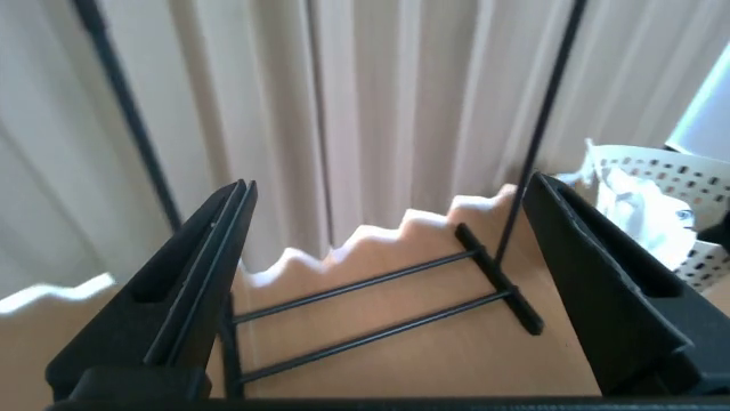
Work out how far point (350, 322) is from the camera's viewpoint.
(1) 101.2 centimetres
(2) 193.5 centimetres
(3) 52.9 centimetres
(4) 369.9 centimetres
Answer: 1
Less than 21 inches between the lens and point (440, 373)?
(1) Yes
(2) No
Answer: 2
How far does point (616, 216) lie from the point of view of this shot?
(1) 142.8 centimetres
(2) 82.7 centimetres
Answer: 2
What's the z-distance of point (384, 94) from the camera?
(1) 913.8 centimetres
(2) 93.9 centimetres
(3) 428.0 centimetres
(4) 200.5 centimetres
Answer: 2
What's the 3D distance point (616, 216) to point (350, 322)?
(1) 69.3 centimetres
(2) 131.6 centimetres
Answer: 1
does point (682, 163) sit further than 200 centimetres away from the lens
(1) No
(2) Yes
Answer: 1
